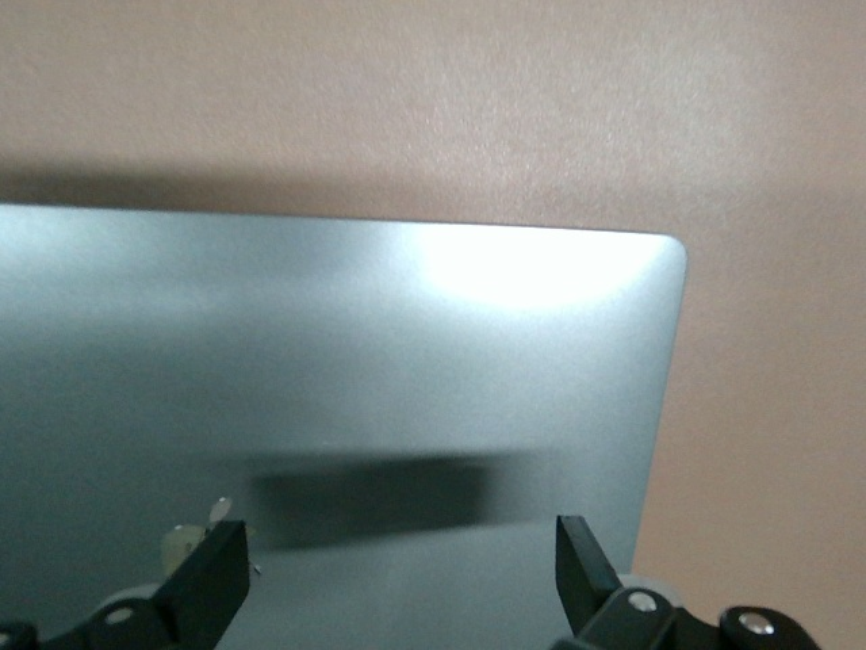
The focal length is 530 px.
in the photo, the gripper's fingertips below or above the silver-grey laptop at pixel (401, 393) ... below
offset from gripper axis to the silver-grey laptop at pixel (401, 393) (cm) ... 0.1 to the left / 4.2 up
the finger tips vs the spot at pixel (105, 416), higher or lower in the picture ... lower
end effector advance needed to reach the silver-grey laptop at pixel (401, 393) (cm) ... 0.8
